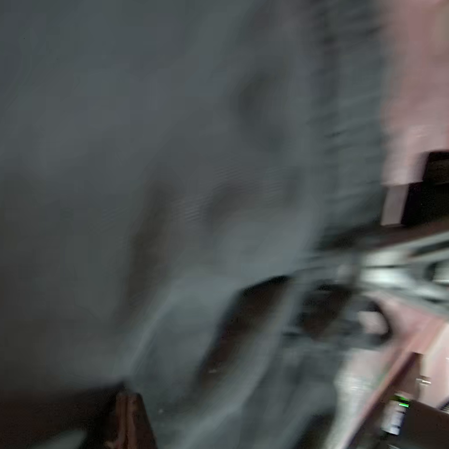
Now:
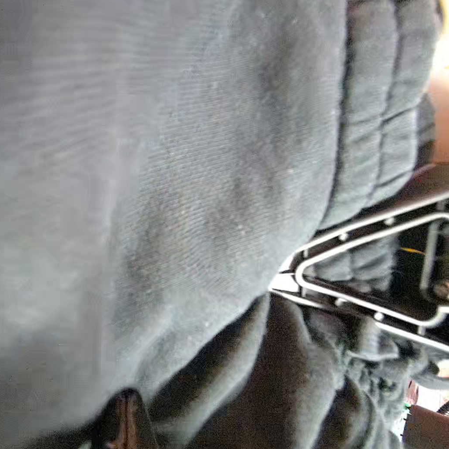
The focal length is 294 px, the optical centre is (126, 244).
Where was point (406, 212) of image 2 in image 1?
moved
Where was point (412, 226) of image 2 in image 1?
moved
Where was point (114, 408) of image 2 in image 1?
on the gripper
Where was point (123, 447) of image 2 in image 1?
on the gripper
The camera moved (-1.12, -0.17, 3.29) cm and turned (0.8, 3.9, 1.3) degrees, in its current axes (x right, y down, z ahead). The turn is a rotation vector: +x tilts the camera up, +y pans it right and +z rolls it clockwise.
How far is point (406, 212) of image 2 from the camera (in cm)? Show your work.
Match in image 1: it moved, so can't triangulate
Depth ~ 8.9 cm
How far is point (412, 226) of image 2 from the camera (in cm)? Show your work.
Match in image 1: it moved, so can't triangulate
Depth ~ 9.1 cm
